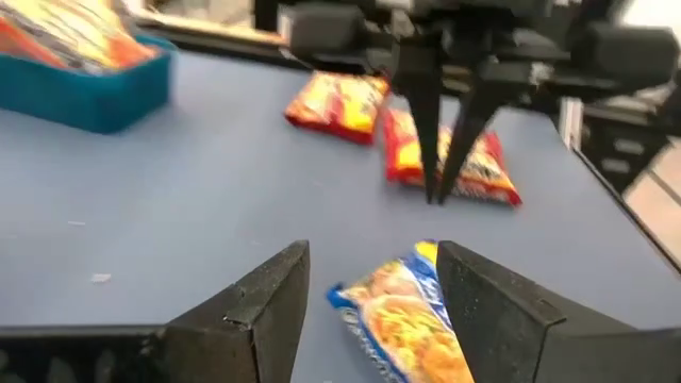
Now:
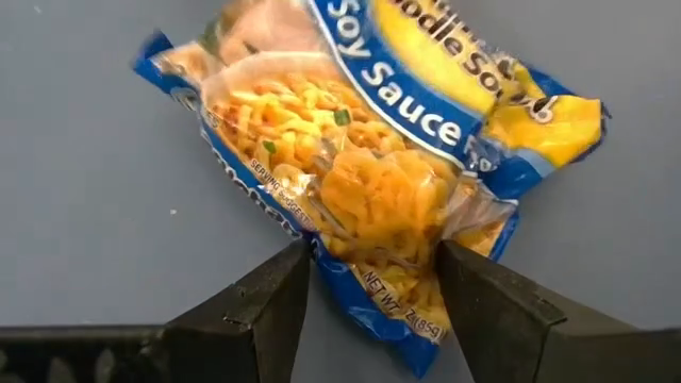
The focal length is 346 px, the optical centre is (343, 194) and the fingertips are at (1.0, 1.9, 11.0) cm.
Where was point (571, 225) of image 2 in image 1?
out of view
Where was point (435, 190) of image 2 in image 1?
out of view
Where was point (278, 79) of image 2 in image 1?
[400, 307]
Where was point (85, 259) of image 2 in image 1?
out of view
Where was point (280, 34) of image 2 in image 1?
[401, 288]
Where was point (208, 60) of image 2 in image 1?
[367, 294]
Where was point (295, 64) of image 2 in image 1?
[408, 302]
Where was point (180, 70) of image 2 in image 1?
[353, 297]
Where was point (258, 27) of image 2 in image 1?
[390, 283]
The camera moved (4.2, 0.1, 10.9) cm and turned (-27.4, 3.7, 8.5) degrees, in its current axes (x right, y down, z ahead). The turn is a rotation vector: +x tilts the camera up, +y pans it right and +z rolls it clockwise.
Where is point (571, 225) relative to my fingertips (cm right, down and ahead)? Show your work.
Match in image 1: out of view, so can't triangulate
Estimated depth ~ 12.5 cm
Right of the camera ~ 8.4 cm
Down from the camera ~ 1.1 cm
Offset = (right, down, depth) - fingertips = (8.4, 1.1, 12.5) - (1.0, 1.9, 11.0) = (7.4, -0.8, 1.5) cm
Between the fingers? no
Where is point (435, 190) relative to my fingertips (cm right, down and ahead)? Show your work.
Match in image 1: out of view, so can't triangulate
Estimated depth ~ 9.0 cm
Right of the camera = (x - centre x) * depth / focal length = (435 - 343) * 9.0 / 346 = 2.4 cm
Down from the camera = (y - centre y) * depth / focal length = (190 - 194) * 9.0 / 346 = -0.1 cm
Offset = (right, down, depth) - fingertips = (2.4, -0.1, 9.0) - (1.0, 1.9, 11.0) = (1.4, -2.0, -2.0) cm
Between the fingers? no
